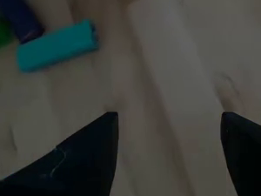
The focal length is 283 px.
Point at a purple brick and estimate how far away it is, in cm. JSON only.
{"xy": [14, 6], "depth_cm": 26.9}
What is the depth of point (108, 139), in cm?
8.6
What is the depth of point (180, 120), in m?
0.226
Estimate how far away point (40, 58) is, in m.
0.252
